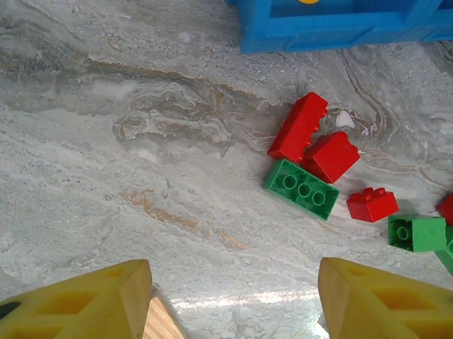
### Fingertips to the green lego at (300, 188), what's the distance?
Distance is 17.5 centimetres.

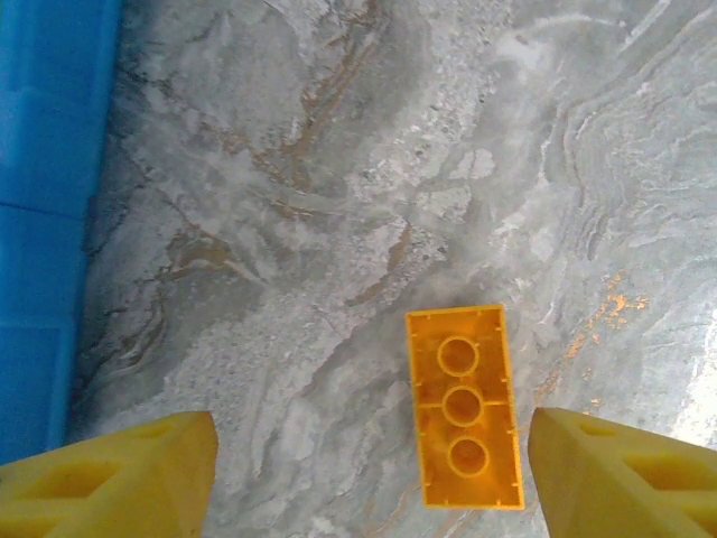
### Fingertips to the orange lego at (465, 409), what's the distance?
Distance is 6.1 centimetres.

